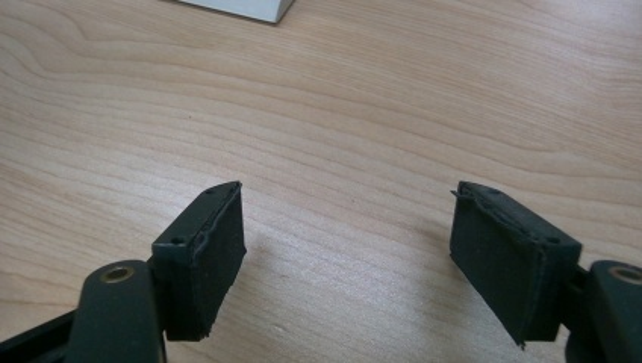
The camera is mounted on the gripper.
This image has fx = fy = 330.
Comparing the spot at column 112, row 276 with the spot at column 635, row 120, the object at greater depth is the spot at column 635, row 120.
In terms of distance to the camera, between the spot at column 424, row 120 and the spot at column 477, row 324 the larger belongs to the spot at column 424, row 120.
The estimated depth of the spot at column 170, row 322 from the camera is 2.6 inches.
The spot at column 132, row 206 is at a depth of 4.7 inches.
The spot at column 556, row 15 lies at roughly 6.3 inches from the camera.
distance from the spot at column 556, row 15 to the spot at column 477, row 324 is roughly 6.1 inches
